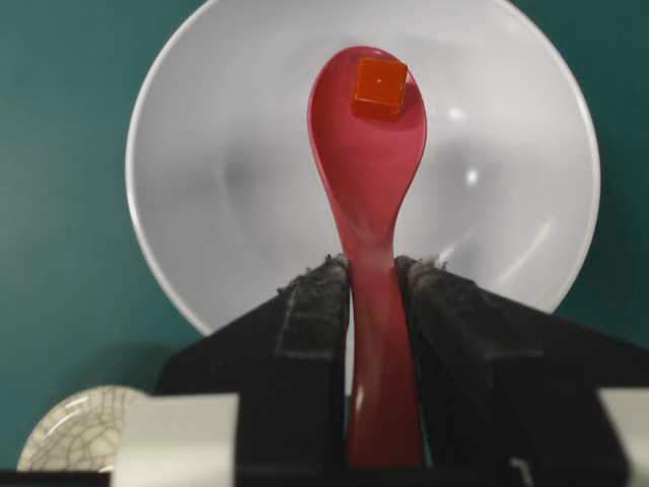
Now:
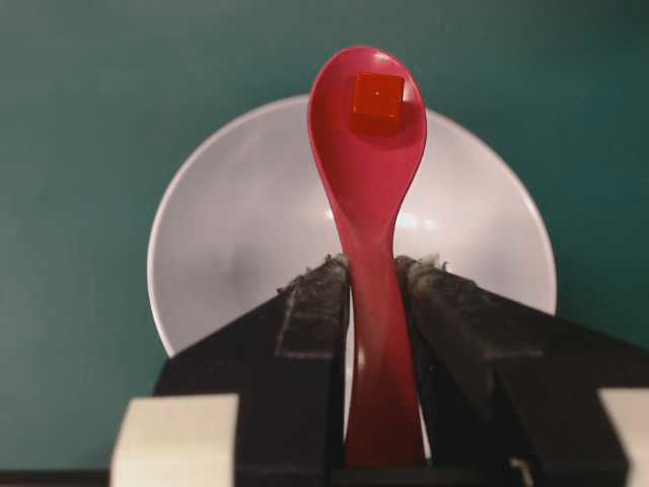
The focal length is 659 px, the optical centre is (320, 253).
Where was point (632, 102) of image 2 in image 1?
out of view
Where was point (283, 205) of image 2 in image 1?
[287, 84]
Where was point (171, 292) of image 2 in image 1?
[157, 199]
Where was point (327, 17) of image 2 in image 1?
out of view
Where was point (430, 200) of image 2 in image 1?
[458, 77]
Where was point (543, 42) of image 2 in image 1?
out of view
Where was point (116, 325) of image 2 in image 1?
[108, 221]
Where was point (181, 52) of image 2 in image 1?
out of view
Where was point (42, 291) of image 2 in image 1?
[26, 184]
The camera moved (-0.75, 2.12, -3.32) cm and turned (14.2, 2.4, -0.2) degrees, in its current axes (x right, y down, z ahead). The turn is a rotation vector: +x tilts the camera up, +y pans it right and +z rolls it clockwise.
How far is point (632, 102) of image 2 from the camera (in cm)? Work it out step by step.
Same point in image 1: out of view, so can't triangulate
Depth ≈ 39.3 cm
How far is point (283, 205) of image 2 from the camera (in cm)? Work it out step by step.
Same point in image 1: (287, 84)
Lens distortion: small
Without the rotation = (287, 84) rotated by (-14.2, -2.4, 0.2) degrees = (261, 251)
Parallax in y = 251 - 205 = 46 px
Pixels from centre = 251 - 253 = -2 px
Depth = (focal length * move down - pixels from centre * move ahead) / parallax = (659 * 2.12 - (-2) * (-3.32)) / 46 = (1397.08 - 6.64) / 46 = 1390.44 / 46 = 30.2 cm
